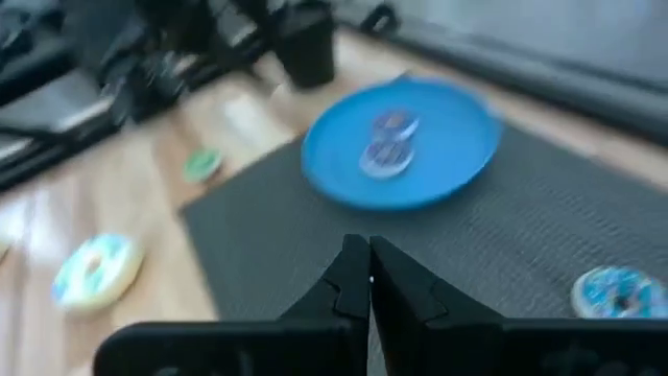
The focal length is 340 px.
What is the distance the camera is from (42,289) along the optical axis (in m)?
0.38

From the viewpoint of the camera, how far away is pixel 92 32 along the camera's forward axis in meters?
0.48

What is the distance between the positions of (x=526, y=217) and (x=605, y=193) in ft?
0.23

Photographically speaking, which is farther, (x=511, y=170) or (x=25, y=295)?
(x=25, y=295)

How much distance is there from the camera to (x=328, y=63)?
0.51 m

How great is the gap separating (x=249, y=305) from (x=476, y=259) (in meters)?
0.20

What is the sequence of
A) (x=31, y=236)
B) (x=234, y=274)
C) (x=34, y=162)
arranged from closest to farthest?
(x=234, y=274) < (x=31, y=236) < (x=34, y=162)

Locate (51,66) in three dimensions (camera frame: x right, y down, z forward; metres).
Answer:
(-0.754, -0.335, 0.904)

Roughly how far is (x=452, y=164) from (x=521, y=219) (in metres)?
0.09

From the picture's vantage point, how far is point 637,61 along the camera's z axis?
1.269 ft

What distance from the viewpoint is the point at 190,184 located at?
1.455 ft

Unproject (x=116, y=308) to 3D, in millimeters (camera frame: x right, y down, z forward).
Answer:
(-214, 115, 333)

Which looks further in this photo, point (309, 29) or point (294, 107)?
point (294, 107)

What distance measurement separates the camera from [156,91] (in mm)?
600

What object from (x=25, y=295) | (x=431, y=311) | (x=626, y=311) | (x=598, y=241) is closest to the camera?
(x=431, y=311)

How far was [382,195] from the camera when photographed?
0.34 meters

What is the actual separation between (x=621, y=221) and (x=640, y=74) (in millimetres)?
212

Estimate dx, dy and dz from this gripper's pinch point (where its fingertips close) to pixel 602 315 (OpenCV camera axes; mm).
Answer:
(163, 62, 110)

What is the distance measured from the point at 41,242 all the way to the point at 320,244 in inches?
15.12

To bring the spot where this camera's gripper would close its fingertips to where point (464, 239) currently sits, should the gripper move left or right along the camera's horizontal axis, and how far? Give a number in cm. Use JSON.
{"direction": "right", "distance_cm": 10.1}

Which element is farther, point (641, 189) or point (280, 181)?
point (280, 181)

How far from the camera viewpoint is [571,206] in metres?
0.29

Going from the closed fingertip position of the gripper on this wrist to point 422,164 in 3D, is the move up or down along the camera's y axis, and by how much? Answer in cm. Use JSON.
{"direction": "up", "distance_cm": 4.7}

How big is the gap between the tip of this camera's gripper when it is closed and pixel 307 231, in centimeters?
23.5

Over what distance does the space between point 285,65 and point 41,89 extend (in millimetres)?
823

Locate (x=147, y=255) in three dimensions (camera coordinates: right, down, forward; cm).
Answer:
(-20.4, 6.9, 37.3)

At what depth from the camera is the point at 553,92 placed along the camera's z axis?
37.9 centimetres
